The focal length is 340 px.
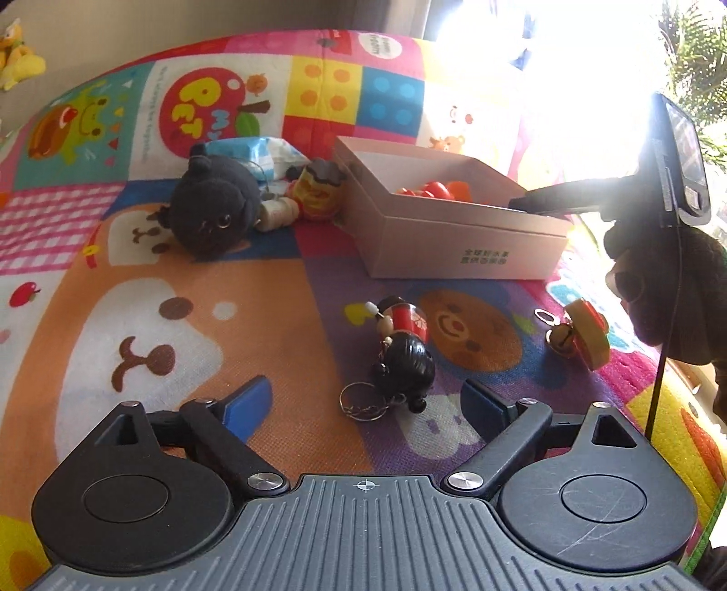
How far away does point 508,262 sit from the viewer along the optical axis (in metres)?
0.28

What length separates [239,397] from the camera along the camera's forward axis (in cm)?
11.3

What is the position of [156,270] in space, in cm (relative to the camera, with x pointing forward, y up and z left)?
(21.4, 2.2, 15.2)

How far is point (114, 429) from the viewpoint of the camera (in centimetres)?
7.1

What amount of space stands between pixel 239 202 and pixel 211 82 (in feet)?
0.87

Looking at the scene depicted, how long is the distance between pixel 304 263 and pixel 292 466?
15.9 centimetres

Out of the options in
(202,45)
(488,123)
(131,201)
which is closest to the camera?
(131,201)

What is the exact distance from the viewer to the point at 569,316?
0.720 ft

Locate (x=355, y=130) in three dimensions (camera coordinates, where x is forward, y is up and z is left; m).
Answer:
(0.427, 0.234, 0.012)

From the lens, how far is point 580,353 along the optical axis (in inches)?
8.99

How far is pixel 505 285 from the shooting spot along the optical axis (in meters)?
0.29

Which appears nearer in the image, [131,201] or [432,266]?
[432,266]

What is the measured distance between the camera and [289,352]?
18.4 cm

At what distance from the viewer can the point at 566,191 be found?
0.20 m

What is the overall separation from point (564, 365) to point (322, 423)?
18.1 cm

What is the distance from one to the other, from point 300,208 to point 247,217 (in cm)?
7.5

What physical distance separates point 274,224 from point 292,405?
0.567 feet

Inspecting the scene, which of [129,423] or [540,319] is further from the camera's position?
[540,319]

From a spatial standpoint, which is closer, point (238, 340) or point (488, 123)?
point (238, 340)

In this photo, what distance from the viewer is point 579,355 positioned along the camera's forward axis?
23.1 centimetres

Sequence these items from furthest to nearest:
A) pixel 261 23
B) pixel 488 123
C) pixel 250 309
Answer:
pixel 261 23, pixel 488 123, pixel 250 309

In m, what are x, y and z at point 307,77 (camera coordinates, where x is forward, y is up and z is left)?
(0.378, 0.297, 0.076)

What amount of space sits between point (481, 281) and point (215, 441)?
10.33 inches
